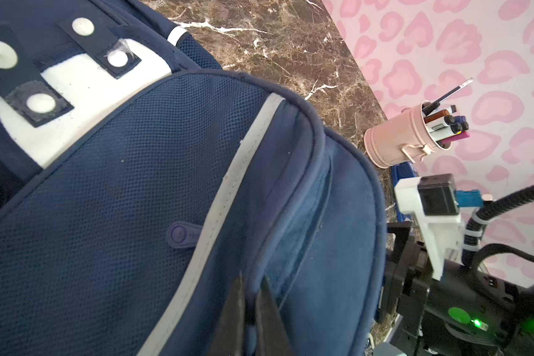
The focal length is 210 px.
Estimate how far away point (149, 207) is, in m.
0.137
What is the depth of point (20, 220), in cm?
11.6
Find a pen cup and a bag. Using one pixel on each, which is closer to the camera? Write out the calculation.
Pen cup: at (398, 140), depth ~ 41.5 cm
Bag: at (151, 175), depth ~ 14.3 cm
Compare the depths: 14.3 < 41.5
Closer: bag
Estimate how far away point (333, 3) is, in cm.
61.6
